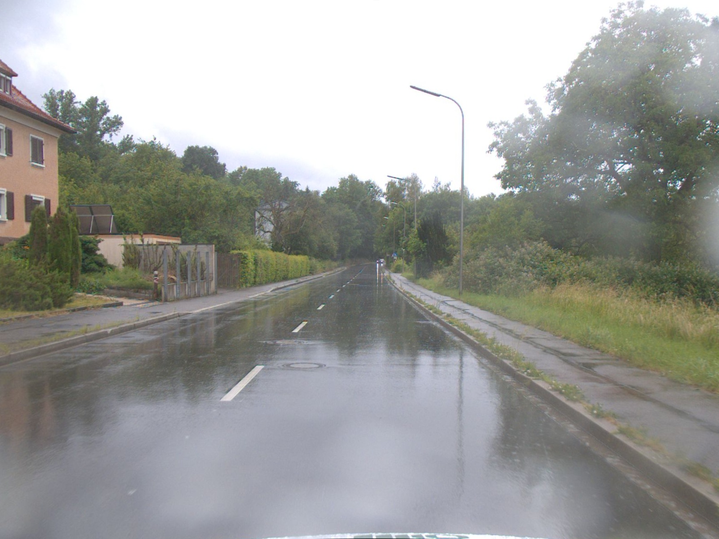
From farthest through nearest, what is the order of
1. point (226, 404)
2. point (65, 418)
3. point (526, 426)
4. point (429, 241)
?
1. point (429, 241)
2. point (65, 418)
3. point (226, 404)
4. point (526, 426)

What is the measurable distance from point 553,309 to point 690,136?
1902 cm

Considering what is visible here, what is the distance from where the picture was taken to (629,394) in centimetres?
791

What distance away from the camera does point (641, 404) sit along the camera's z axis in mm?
7399

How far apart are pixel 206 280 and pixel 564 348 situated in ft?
84.1

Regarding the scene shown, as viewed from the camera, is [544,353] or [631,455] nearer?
[631,455]

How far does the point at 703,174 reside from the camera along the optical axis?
103 ft

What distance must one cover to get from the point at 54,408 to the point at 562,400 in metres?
19.1

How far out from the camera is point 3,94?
121 ft

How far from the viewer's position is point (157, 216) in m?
45.4

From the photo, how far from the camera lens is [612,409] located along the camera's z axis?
6.99 metres

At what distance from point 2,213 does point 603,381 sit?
3331 cm

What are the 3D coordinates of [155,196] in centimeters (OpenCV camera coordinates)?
(-1277, -438, 4558)

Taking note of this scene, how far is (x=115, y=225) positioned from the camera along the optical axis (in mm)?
42741

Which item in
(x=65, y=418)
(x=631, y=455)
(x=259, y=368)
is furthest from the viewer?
(x=65, y=418)

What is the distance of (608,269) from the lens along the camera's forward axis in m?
31.1

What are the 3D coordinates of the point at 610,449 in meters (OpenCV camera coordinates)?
(2.22, 1.52, 6.38)

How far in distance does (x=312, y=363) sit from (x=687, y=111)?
2545cm

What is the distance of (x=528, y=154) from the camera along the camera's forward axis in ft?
138

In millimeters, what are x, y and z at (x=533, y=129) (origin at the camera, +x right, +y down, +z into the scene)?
(9687, -7442, 40130)

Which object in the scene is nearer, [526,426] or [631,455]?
[631,455]

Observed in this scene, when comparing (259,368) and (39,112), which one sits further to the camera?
(39,112)

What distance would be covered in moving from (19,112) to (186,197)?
12882 mm
